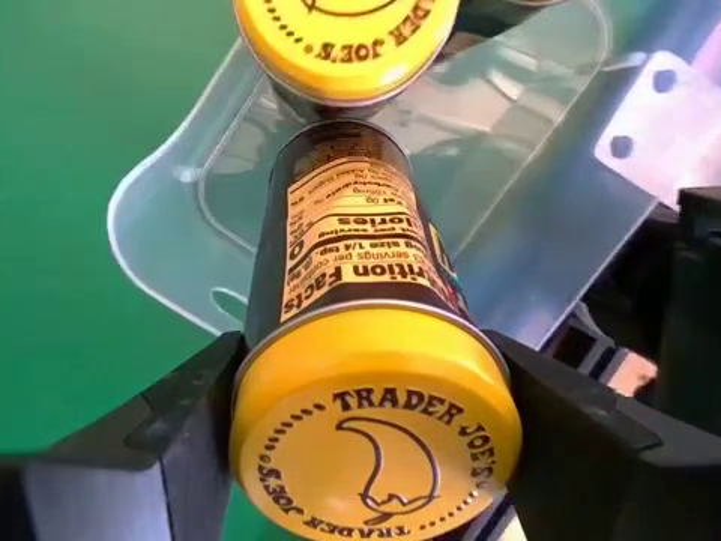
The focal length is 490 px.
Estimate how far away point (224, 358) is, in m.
0.087
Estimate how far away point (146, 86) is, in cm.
20.5
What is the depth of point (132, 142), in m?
0.210
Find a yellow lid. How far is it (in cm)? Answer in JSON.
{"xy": [343, 47], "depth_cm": 10.1}
